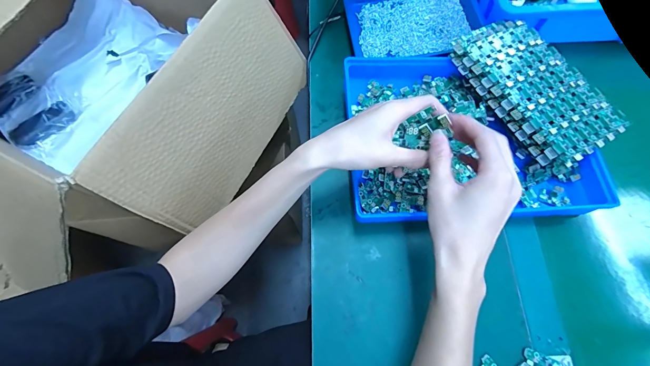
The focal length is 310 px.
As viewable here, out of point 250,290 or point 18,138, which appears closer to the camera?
point 18,138

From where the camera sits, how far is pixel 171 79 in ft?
1.217

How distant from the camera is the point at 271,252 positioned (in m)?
1.108

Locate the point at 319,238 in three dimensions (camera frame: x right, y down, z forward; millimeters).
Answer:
(-7, 73, 415)

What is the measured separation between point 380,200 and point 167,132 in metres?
0.273

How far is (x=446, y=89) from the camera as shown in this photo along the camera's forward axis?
461 millimetres

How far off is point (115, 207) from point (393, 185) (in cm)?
69.1

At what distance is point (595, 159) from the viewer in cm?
41.6

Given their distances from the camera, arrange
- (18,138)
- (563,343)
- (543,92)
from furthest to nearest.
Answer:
(18,138), (543,92), (563,343)

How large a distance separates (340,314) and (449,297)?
6.41 inches

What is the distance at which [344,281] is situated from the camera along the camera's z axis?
1.289ft

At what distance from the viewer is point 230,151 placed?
17.64 inches

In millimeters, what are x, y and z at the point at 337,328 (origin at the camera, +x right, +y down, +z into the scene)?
(15, 174, 374)

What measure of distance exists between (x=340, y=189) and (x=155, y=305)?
25.1 cm

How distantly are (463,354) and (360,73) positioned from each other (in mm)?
368

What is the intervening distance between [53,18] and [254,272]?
2.821ft

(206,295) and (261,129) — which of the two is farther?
(261,129)

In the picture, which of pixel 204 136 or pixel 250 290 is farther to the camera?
pixel 250 290

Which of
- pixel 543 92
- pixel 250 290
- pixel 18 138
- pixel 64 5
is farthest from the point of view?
pixel 250 290

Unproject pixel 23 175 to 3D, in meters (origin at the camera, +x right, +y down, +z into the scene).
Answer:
(-0.313, -0.008, 0.325)

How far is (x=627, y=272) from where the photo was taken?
0.387 meters

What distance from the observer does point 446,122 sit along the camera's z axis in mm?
303

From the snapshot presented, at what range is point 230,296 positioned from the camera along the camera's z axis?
1094mm
